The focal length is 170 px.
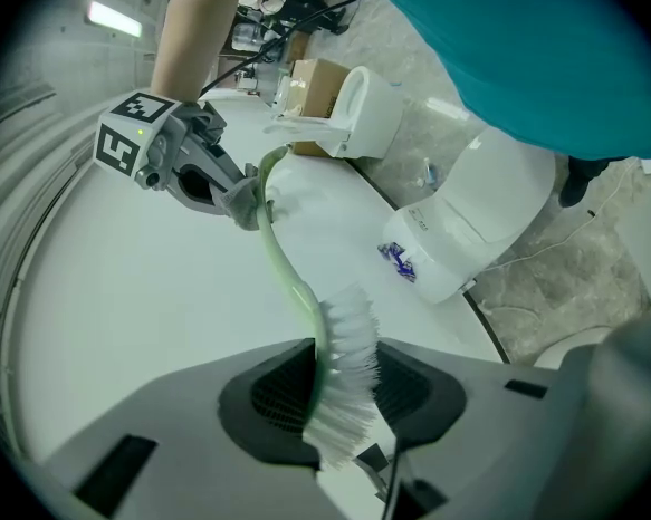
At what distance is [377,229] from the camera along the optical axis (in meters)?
1.007

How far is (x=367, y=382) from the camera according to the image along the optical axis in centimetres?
9.5

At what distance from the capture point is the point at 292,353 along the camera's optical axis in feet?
0.310

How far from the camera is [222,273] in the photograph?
0.588 meters

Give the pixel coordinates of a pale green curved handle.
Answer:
(278, 252)

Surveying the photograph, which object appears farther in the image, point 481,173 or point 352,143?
point 352,143

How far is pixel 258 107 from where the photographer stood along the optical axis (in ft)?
7.066

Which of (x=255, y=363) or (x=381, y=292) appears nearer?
(x=255, y=363)

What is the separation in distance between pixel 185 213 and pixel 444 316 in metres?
1.417

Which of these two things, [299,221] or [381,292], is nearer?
[381,292]

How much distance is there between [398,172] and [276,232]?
110.8cm

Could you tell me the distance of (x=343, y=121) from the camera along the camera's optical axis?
3.388 feet

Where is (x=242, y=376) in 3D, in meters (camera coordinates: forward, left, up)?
(0.066, 0.039, -0.054)

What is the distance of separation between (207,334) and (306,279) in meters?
0.402

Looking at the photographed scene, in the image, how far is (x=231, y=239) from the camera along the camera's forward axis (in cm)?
68.9

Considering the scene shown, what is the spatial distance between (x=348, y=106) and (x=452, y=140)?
786 mm

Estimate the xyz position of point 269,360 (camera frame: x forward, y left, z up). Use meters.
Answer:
(0.084, 0.031, -0.056)

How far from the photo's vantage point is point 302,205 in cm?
94.8
